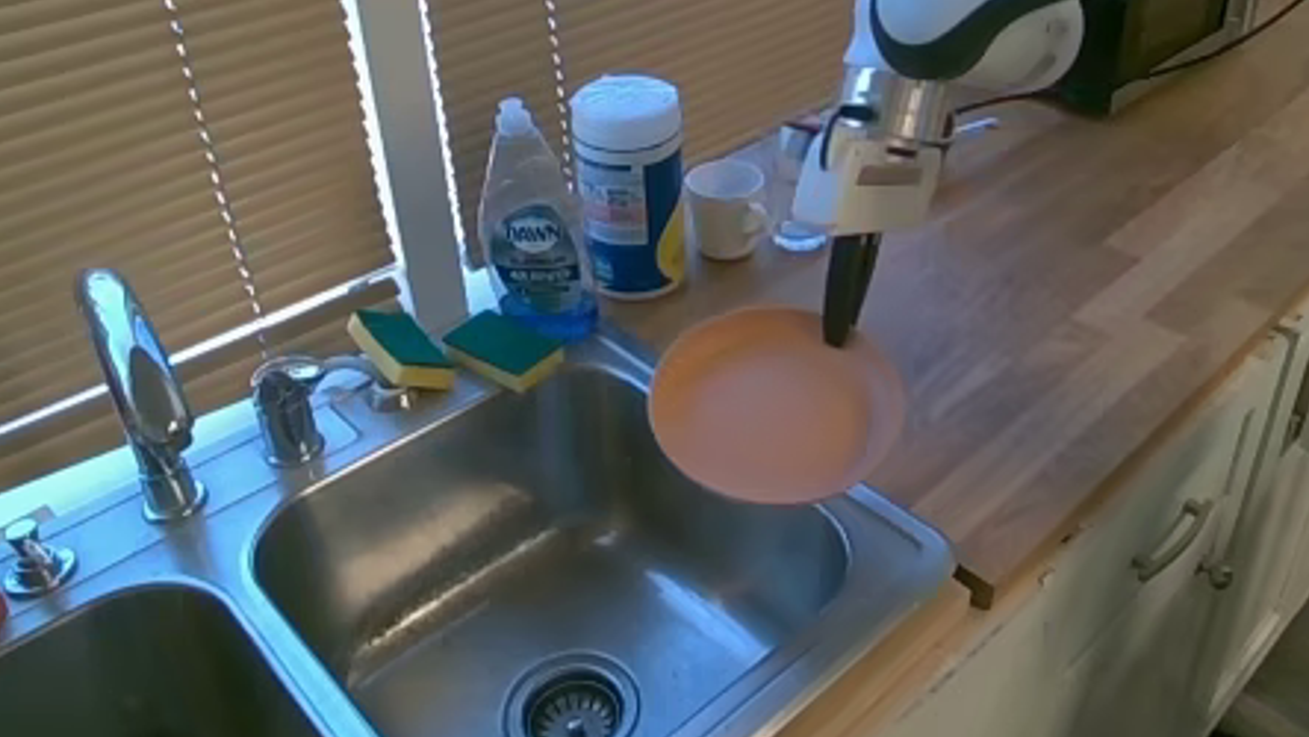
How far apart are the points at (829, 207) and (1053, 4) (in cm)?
21.3
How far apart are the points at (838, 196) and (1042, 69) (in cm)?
16.8
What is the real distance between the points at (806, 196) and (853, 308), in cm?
13.2
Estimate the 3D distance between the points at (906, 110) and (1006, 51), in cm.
11.9
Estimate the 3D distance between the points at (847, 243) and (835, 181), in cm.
9.1
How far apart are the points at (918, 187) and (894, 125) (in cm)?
11.0
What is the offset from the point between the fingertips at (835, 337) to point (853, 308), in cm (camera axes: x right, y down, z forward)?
1.3, -2.5, -1.4
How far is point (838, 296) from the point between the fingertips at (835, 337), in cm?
3.9
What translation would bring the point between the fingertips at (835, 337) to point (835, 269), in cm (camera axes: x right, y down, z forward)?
-0.2, -5.6, -2.2
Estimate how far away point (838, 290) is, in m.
0.944
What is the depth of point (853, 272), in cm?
93.3
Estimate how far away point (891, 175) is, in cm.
93.7
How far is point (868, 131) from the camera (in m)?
0.895
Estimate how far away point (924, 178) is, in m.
0.995
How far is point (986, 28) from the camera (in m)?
0.751
